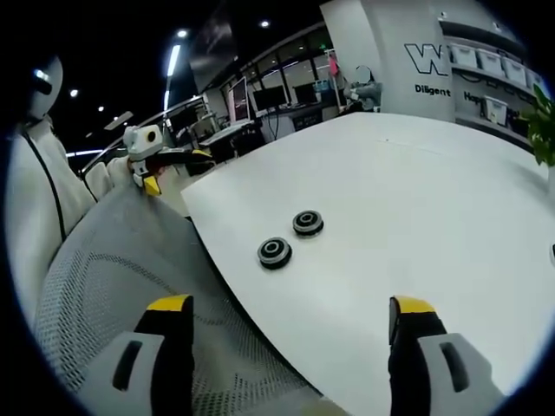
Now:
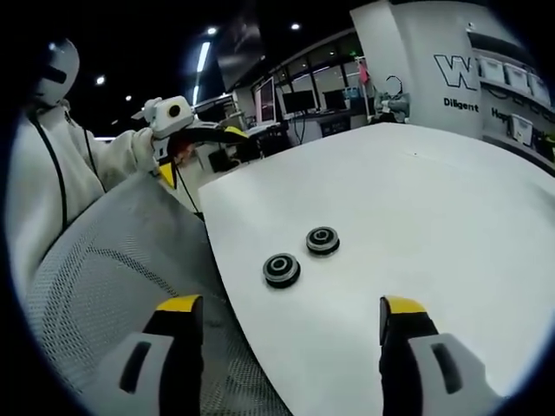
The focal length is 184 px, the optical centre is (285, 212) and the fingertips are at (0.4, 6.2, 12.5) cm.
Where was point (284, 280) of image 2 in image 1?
[277, 261]
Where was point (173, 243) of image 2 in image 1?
[166, 244]
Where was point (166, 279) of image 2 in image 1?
[162, 278]
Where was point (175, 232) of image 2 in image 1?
[166, 234]
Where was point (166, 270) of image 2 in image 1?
[162, 270]
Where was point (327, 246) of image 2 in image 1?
[312, 227]
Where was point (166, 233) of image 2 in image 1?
[157, 236]
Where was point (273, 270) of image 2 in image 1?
[267, 253]
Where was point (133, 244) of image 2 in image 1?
[129, 248]
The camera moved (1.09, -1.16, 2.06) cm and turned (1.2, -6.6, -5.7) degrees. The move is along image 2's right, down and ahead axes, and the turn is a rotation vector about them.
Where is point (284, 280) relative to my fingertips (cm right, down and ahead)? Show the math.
In image 1: (277, 261)
Lens distortion: too large to triangulate
Estimated depth ≈ 19.0 cm
Right of the camera ≈ -0.1 cm
Down from the camera ≈ 7.4 cm
Offset = (right, down, depth) − fingertips = (-0.1, 7.4, 19.0) − (0.4, 6.2, 12.5) = (-0.5, 1.2, 6.5) cm
Between the fingers? no
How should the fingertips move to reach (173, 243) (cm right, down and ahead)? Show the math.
In image 1: (166, 244)
Lens distortion: too large to triangulate
Estimated depth ≈ 24.7 cm
Right of the camera ≈ -17.5 cm
Down from the camera ≈ 4.8 cm
Offset = (right, down, depth) − fingertips = (-17.5, 4.8, 24.7) − (0.4, 6.2, 12.5) = (-17.9, -1.4, 12.2) cm
Between the fingers? no
